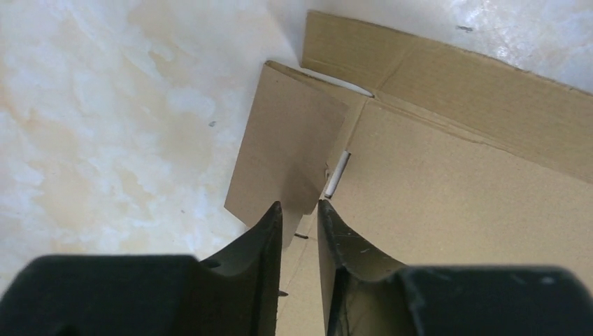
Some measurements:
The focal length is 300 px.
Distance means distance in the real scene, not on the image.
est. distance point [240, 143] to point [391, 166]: 8.1 cm
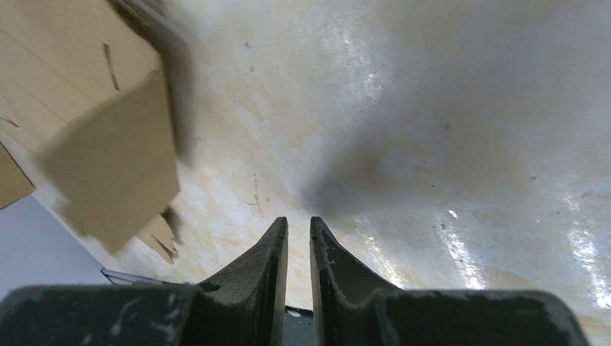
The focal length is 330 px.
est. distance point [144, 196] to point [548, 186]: 17.2 cm
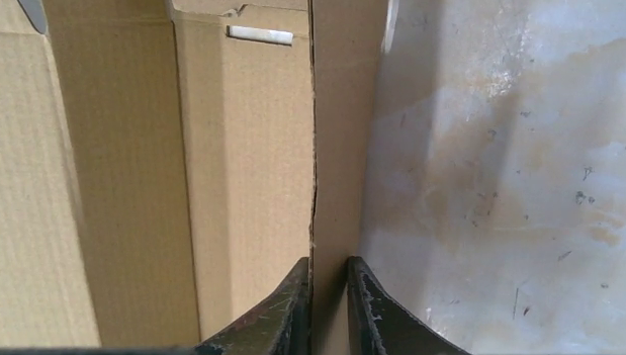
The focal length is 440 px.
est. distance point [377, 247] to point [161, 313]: 11.3 cm
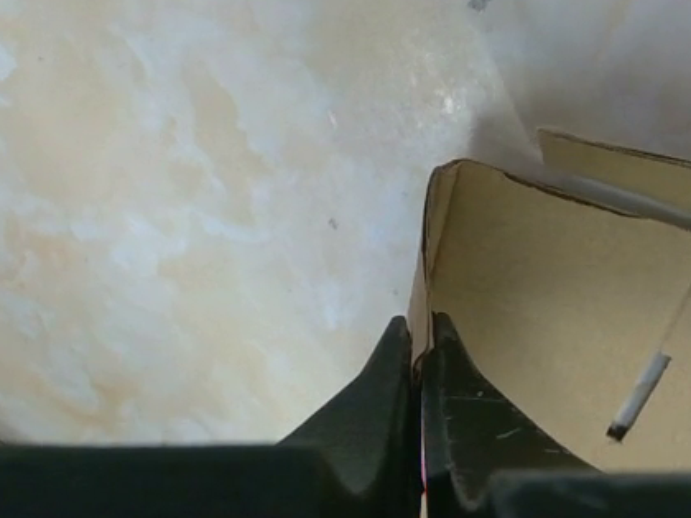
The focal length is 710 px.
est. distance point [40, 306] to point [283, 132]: 12.3 cm
